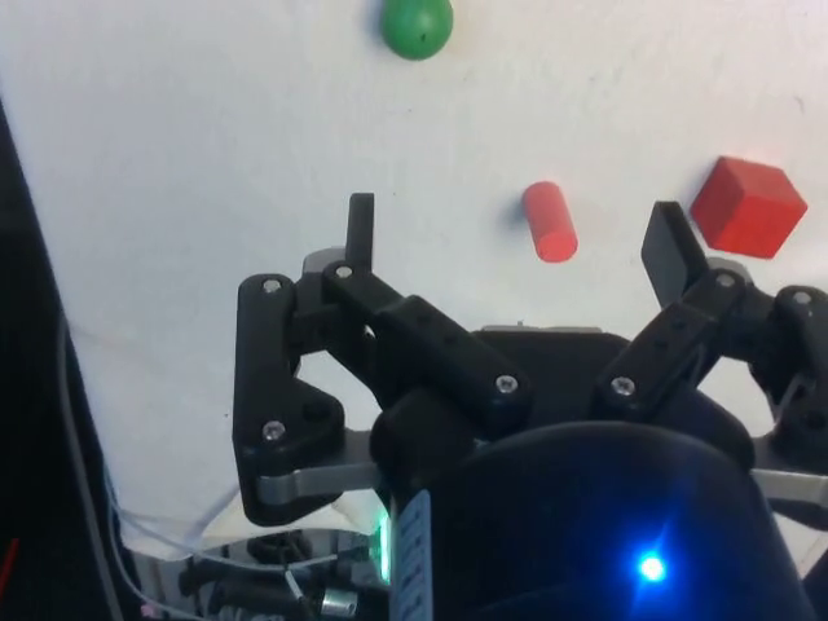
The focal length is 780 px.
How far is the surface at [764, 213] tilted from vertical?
88 deg
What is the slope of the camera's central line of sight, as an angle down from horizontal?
49 deg
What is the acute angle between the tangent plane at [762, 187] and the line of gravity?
3 deg
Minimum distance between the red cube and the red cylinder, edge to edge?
10 centimetres
